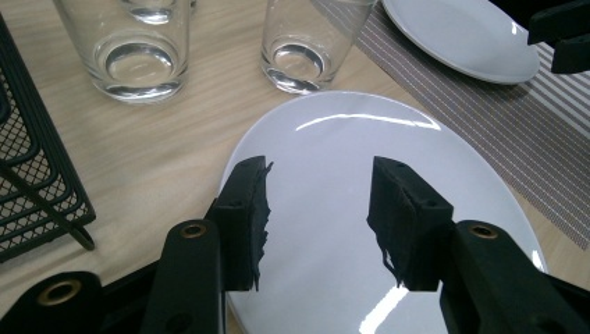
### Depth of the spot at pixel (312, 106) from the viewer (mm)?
About 213 mm.

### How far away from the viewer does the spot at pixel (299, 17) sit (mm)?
About 188 mm.

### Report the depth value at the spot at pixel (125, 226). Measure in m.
About 0.161 m.

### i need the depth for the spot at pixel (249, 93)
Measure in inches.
About 9.2 in.

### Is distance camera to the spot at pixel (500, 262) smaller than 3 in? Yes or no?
Yes.

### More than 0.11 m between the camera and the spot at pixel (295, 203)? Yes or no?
Yes.

